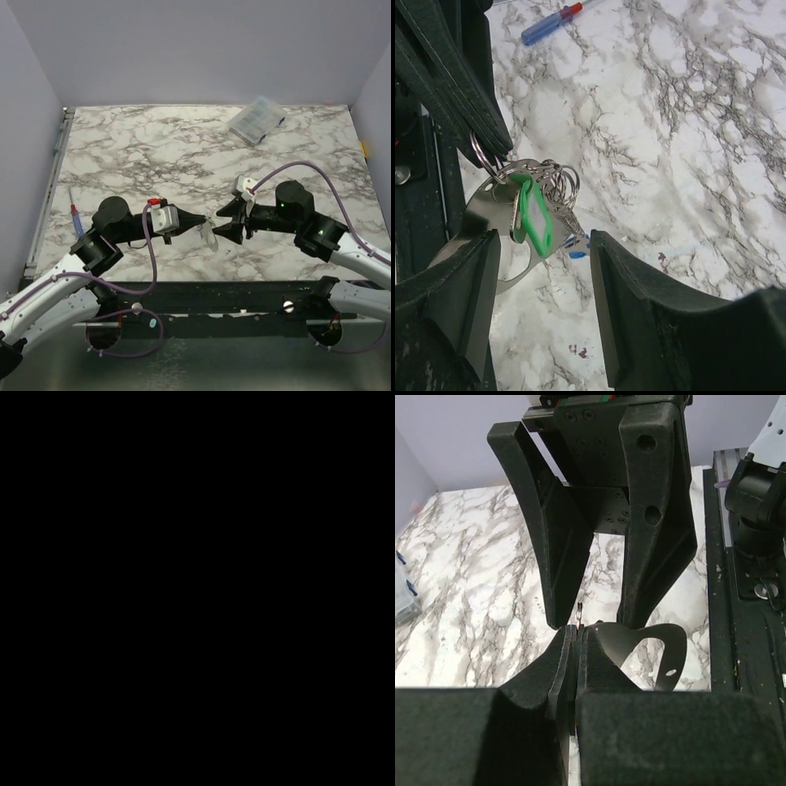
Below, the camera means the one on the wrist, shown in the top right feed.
gripper tip distance to the green-tagged key at pixel (532,214): 2 centimeters.
